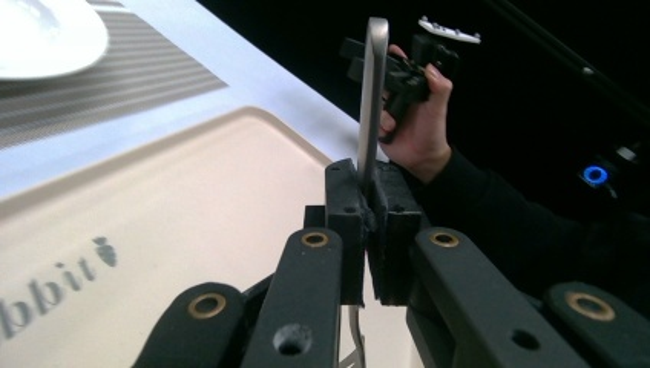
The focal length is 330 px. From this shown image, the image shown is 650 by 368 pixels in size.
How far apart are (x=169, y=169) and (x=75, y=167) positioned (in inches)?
2.31

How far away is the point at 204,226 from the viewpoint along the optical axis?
236 millimetres

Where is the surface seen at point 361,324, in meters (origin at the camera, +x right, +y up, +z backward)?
(0.028, -0.108, -0.256)

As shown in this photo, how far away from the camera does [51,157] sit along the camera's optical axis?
8.28 inches

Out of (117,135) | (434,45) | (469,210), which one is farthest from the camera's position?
(469,210)

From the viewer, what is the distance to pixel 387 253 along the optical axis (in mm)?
83

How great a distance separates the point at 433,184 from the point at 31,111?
1.382 ft

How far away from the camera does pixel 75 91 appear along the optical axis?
0.263 metres

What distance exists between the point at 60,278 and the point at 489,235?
1.481 ft

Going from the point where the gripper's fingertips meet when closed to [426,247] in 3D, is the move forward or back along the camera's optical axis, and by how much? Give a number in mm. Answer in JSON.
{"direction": "back", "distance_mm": 40}

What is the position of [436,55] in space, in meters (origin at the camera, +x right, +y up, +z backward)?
(0.133, 0.153, -0.395)

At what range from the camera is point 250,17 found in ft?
3.678

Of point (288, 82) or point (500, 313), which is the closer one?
point (500, 313)

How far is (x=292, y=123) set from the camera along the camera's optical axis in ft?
1.461

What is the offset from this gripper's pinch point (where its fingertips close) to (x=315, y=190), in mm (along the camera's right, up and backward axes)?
(-20, -5, -240)

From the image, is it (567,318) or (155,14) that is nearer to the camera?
(567,318)

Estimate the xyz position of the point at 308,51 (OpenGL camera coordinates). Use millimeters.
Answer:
(-54, 447, -1118)

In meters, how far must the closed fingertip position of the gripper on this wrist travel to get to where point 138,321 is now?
0.138

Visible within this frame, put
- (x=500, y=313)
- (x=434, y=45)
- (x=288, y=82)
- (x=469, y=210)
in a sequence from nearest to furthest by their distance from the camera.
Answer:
(x=500, y=313) → (x=434, y=45) → (x=469, y=210) → (x=288, y=82)

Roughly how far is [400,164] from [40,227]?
1.309 ft

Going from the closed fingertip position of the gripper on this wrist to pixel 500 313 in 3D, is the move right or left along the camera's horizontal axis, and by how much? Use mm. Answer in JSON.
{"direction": "right", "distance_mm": 19}

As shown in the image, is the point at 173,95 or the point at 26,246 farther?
the point at 173,95

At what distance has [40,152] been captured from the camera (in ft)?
0.684

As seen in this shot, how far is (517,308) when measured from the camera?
0.054 metres

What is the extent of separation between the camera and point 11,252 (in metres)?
0.159

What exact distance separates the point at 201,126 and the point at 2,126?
0.133 meters

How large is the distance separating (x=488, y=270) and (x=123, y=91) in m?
0.331
